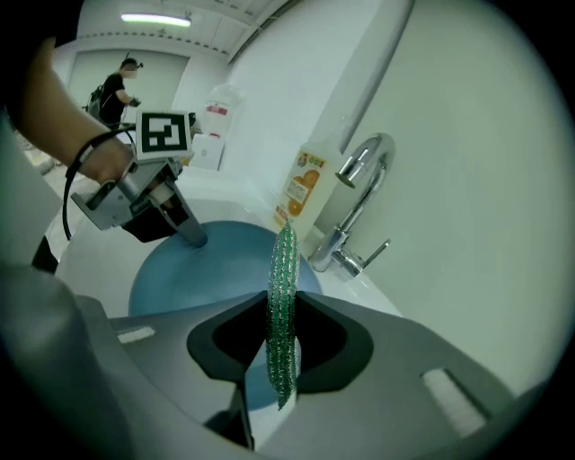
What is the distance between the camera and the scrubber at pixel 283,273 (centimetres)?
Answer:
Approximately 9.9 cm.
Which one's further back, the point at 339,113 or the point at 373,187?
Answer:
My answer is the point at 339,113.
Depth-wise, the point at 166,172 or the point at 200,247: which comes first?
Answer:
The point at 166,172, by the look of it.
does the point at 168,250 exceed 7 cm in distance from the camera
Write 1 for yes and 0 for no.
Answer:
1
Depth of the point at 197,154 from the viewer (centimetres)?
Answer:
100.7 cm.
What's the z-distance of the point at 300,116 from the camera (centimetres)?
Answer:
39.1 cm, roughly.
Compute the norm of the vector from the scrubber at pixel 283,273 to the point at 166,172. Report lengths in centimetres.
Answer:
Roughly 16.1 cm in a straight line.
